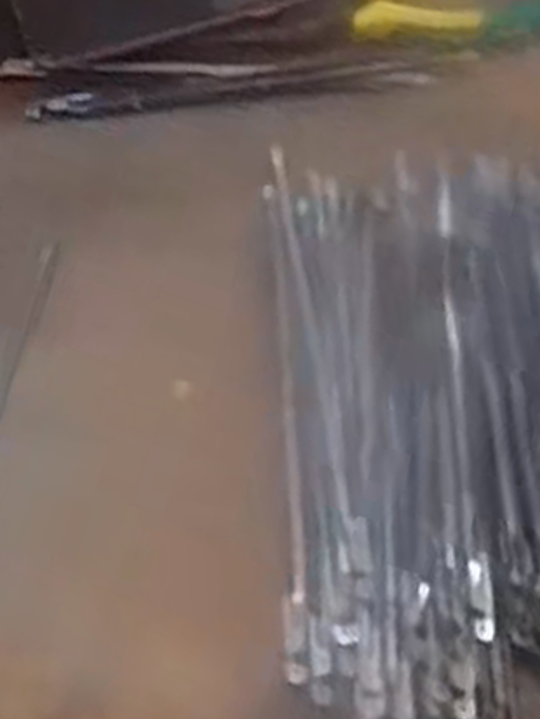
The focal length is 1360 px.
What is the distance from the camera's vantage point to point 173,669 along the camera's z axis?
0.453m

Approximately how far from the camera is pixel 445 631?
0.443 meters

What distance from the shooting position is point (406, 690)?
1.444 ft

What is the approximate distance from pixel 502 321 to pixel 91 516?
0.162 meters

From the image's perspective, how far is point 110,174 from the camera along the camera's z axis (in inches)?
21.42

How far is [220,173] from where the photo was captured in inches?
21.48

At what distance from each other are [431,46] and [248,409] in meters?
0.192

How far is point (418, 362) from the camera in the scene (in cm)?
48.8

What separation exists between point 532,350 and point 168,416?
13.3 cm

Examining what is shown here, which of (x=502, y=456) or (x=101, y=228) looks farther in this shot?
(x=101, y=228)

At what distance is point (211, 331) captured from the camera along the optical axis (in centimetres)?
50.8

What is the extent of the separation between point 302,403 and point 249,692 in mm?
99

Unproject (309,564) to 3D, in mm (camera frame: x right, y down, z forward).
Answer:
(12, 66, 461)

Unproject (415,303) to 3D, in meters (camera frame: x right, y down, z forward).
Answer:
(0.053, -0.021, 0.502)

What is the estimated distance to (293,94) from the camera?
0.567 meters

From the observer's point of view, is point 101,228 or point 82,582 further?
point 101,228

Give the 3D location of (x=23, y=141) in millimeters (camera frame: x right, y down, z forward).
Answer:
(-101, -89, 549)

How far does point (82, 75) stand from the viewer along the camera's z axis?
1.851 feet

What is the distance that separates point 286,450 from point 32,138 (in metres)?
0.174

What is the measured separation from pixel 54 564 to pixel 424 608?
12.3 cm
